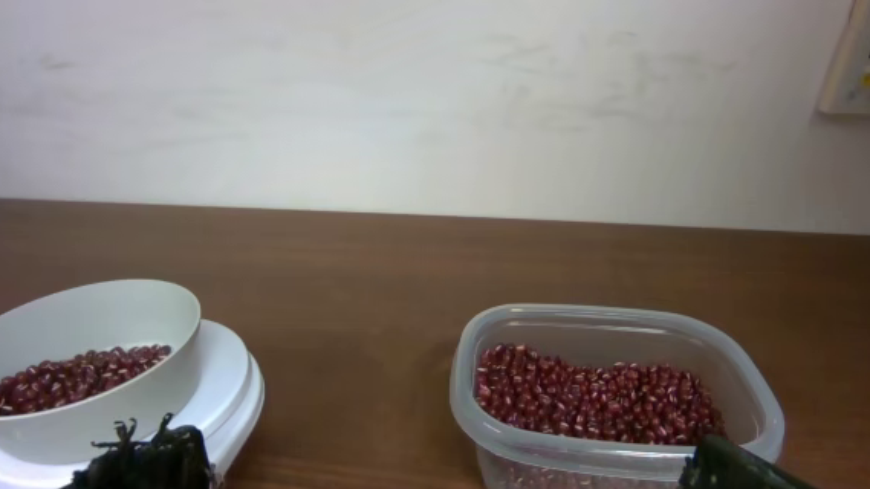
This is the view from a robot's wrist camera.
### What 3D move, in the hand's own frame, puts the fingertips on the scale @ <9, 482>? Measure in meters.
Go 0.221m left, 0.124m down and 0.106m forward.

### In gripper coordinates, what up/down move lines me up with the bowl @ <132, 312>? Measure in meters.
It's 0.083m down in the gripper's frame.

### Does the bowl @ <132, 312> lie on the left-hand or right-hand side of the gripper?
My answer: left.

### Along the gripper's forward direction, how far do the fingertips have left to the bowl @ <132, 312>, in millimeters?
Approximately 206mm.

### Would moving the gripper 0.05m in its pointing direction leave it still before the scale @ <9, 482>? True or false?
True

